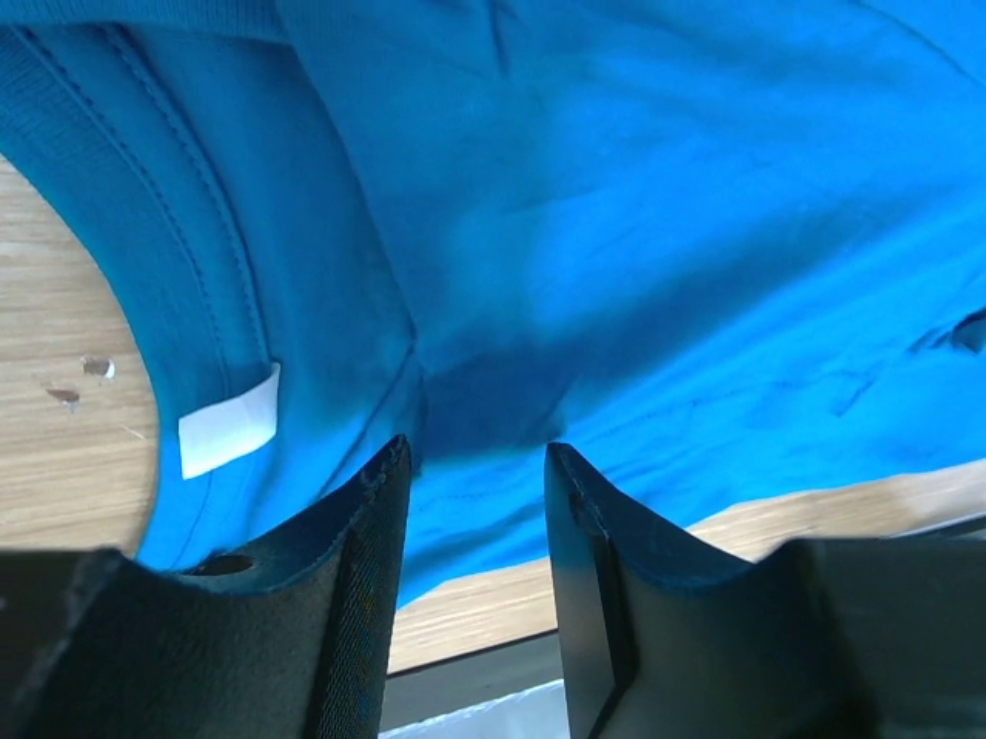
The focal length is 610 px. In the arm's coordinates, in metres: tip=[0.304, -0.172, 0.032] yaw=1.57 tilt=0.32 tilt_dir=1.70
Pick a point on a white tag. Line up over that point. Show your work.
White tag: pixel (227, 430)
Going straight down, the gripper lands at: (467, 411)
Offset right in the image ≈ -0.055 m
Offset up in the image ≈ 0.017 m, ignoring height (the point only appears below the landing spot because of the viewpoint)
Image right, in the arm's axes = (cos(yaw), sin(yaw)) = (cos(1.57), sin(1.57)) = (0.001, 1.000)
Image up, in the arm's axes = (-sin(yaw), cos(yaw)) = (-1.000, 0.001)
Move = offset right × image right + offset up × image up = -0.055 × (0.001, 1.000) + 0.017 × (-1.000, 0.001) = (-0.017, -0.055) m
New position = tip + move = (0.304, -0.172) + (-0.017, -0.055) = (0.287, -0.227) m
Distance to move = √((-0.017)² + (-0.055)²) = 0.058 m
Already lined up (within 0.02 m)? 0.058 ≥ 0.02, so no
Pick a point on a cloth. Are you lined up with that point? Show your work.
Cloth: pixel (666, 237)
Going straight down, the gripper lands at: (467, 411)
Offset right in the image ≈ 0.046 m
Offset up in the image ≈ 0.044 m
Image right, in the arm's axes = (cos(yaw), sin(yaw)) = (cos(1.57), sin(1.57)) = (0.001, 1.000)
Image up, in the arm's axes = (-sin(yaw), cos(yaw)) = (-1.000, 0.001)
Move = offset right × image right + offset up × image up = 0.046 × (0.001, 1.000) + 0.044 × (-1.000, 0.001) = (-0.044, 0.046) m
New position = tip + move = (0.304, -0.172) + (-0.044, 0.046) = (0.260, -0.126) m
Distance to move = √((-0.044)² + 0.046²) = 0.064 m
Lined up (within 0.02 m)? 0.064 ≥ 0.02, so no
